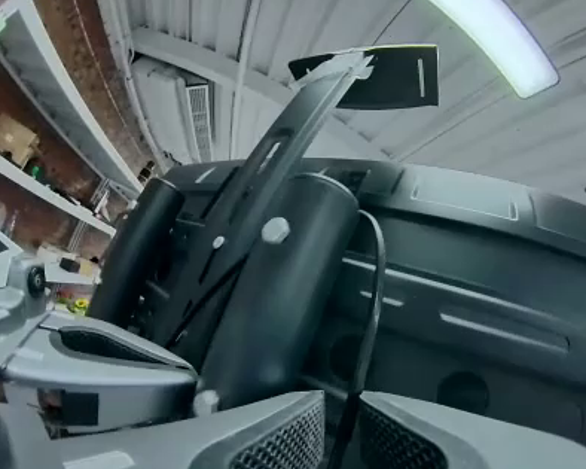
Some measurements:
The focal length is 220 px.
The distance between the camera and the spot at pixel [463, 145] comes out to 48.5 in.
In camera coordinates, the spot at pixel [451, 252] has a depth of 7.4 in.
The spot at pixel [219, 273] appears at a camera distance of 7.5 in.
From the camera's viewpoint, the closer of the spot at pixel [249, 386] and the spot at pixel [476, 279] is the spot at pixel [249, 386].
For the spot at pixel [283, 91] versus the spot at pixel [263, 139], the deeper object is the spot at pixel [283, 91].
